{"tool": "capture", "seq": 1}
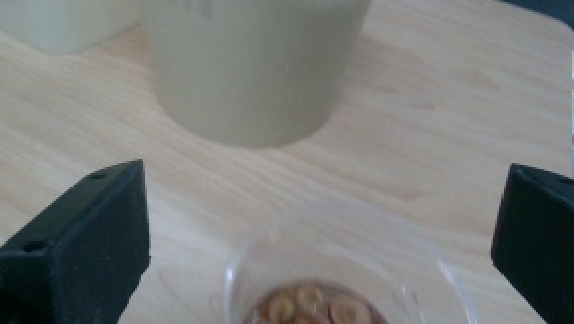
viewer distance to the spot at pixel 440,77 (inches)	15.0
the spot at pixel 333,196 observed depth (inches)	10.6
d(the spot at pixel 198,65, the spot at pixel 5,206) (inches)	5.1
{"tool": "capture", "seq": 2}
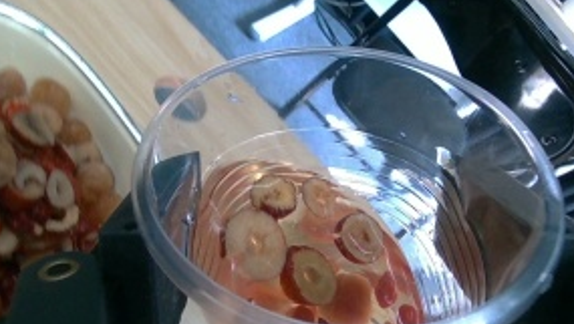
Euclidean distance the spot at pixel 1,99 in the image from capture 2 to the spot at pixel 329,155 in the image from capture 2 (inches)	4.9
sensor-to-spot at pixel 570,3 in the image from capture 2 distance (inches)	46.5
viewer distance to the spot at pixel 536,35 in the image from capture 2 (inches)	27.5
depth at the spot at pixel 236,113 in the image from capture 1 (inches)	10.6
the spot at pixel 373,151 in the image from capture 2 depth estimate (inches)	5.3
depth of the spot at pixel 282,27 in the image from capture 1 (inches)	8.9
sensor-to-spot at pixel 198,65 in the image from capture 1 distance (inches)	9.8
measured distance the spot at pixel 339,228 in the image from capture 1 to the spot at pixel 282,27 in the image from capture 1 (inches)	4.6
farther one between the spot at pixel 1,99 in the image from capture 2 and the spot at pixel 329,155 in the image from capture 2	spot at pixel 1,99 in the image from capture 2
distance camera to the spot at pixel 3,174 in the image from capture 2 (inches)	4.8
